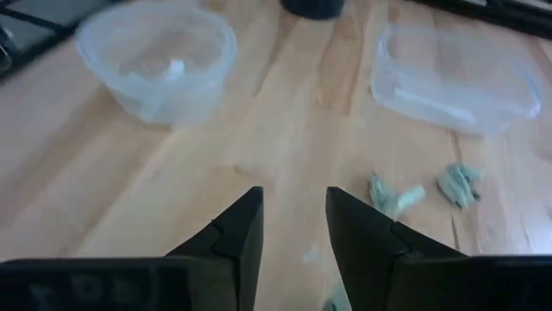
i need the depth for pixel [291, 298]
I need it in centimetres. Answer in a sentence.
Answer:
The range from the camera to pixel [291, 298] is 15.8 cm.
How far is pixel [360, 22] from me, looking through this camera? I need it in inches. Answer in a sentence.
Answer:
Along the camera's viewing axis, pixel [360, 22] is 15.0 in out.
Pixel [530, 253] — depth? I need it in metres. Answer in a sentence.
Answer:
Relative to the camera, pixel [530, 253] sits at a depth of 0.198 m.
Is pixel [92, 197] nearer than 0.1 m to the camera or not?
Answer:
no
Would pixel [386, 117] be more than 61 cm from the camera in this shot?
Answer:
no
